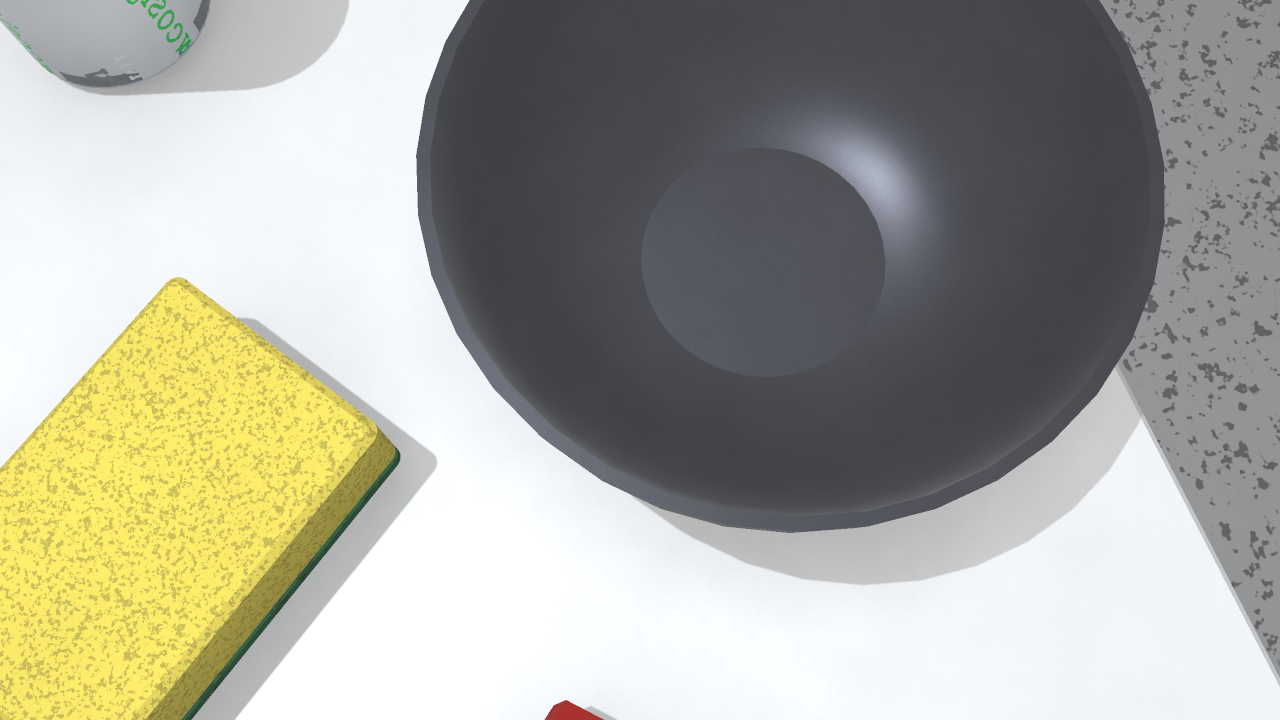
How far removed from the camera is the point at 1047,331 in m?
0.293

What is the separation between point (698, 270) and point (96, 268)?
15.8cm

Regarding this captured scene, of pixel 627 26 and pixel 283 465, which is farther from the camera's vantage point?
pixel 627 26

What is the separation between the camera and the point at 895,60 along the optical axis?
0.328m

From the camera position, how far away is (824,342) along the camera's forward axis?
0.325 m

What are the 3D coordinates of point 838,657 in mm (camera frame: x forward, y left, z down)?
(307, -48, 72)

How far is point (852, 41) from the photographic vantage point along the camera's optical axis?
1.083 ft

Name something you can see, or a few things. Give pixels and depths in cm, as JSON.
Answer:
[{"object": "bowl", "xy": [792, 239], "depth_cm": 33.2}]

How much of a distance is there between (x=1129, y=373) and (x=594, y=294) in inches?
34.29

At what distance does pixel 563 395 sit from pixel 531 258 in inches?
1.55

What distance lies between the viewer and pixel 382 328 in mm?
330

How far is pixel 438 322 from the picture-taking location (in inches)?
13.01

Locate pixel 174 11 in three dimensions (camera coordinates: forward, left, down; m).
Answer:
(0.333, 0.122, -0.091)

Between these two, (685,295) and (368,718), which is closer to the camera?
(368,718)

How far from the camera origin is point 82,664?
0.904 ft

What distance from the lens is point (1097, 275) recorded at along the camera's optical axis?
0.285 meters
